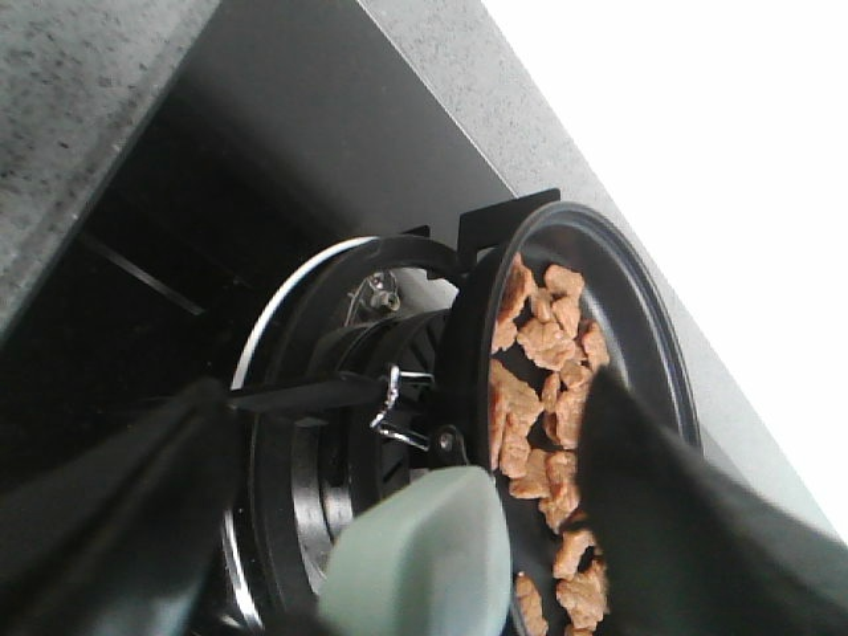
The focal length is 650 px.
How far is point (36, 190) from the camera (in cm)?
17.2
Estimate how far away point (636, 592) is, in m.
0.09
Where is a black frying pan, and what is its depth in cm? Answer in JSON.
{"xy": [570, 235], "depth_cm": 23.9}
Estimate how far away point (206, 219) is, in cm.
20.7
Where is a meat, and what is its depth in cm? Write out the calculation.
Position in the image: (543, 341)
Opposite edges: (527, 323), (564, 363)
Span in the image = sqrt((564 - 527)**2 + (363 - 323)**2) = 54 px
Actual span ~ 1.9 cm
Distance = focal length * actual span / span in the image = 650 * 1.9 / 54 = 22.9 cm
